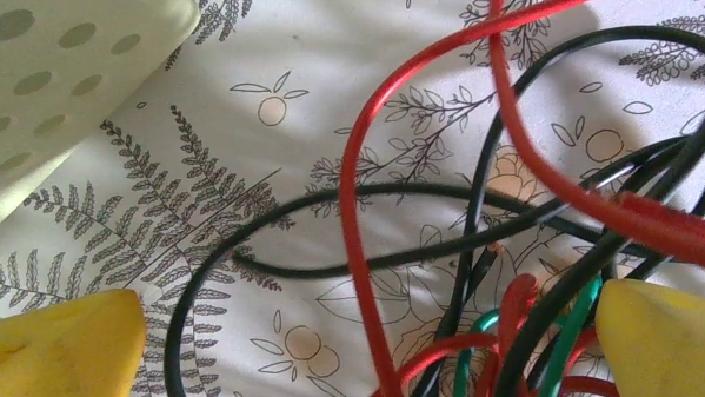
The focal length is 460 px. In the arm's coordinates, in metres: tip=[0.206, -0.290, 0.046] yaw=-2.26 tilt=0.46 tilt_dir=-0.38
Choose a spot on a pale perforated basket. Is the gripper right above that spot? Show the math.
Pale perforated basket: pixel (85, 11)
Going straight down, the gripper lands at: (384, 265)
Offset right in the image ≈ -0.052 m
Offset up in the image ≈ 0.060 m
Image right, in the arm's axes = (cos(yaw), sin(yaw)) = (cos(-2.26), sin(-2.26)) = (-0.636, -0.772)
Image up, in the arm's axes = (-sin(yaw), cos(yaw)) = (0.772, -0.636)
Move = offset right × image right + offset up × image up = -0.052 × (-0.636, -0.772) + 0.060 × (0.772, -0.636) = (0.079, 0.002) m
Goal = tip + move = (0.206, -0.290) + (0.079, 0.002) = (0.285, -0.288) m
Distance to move = √(0.079² + 0.002²) = 0.079 m
Lined up (within 0.02 m)? 0.079 ≥ 0.02, so no
